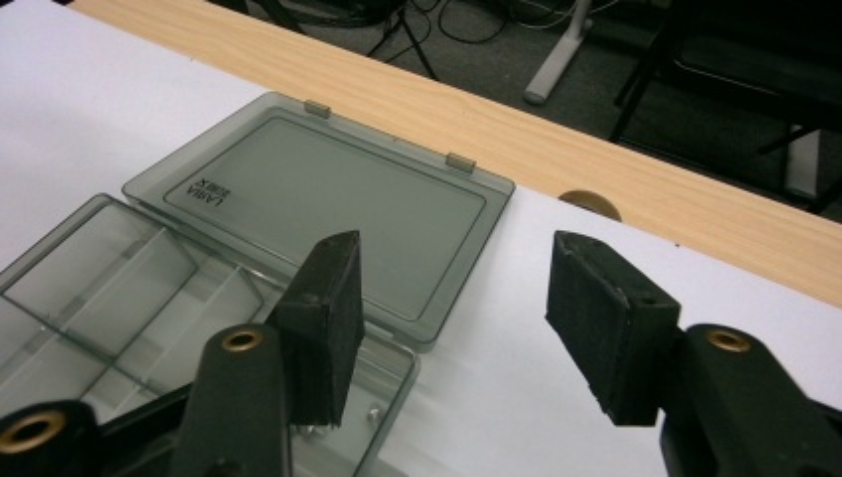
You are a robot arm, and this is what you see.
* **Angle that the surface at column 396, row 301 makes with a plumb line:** 69°
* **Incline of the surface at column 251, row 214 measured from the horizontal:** 14°
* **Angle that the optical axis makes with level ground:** 57°
